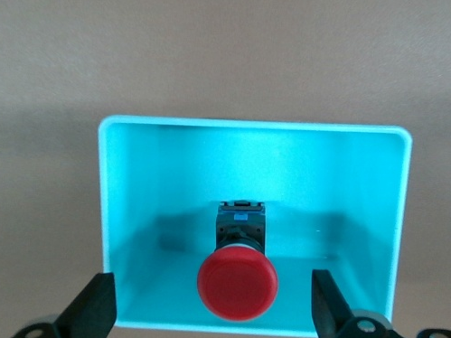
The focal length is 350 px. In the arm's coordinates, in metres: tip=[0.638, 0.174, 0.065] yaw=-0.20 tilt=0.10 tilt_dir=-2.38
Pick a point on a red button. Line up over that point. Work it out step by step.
Red button: at (237, 284)
Spot straight below the gripper: (214, 280)
Gap right in the image ≈ 0.011 m
Gap up in the image ≈ 0.001 m
Image right, in the arm's axes = (cos(yaw), sin(yaw)) = (cos(-0.20), sin(-0.20)) = (0.980, -0.199)
Image up, in the arm's axes = (-sin(yaw), cos(yaw)) = (0.199, 0.980)
Move = gap right × image right + gap up × image up = 0.011 × (0.980, -0.199) + 0.001 × (0.199, 0.980) = (0.011, -0.001) m
Target = tip + move = (0.638, 0.174) + (0.011, -0.001) = (0.649, 0.173) m
Distance to move = √(0.011² + (-0.001)²) = 0.011 m
Lined up before the move (within 0.02 m)? 0.011 < 0.02, so yes
